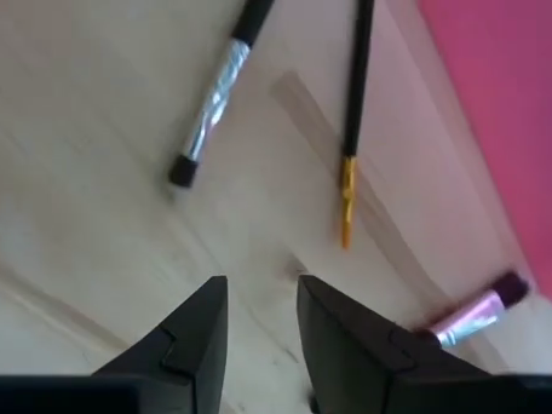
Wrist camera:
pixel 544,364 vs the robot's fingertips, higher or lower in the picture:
lower
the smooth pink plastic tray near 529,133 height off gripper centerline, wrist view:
up: 0.036 m
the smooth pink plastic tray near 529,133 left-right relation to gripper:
right
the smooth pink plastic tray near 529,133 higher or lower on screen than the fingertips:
higher
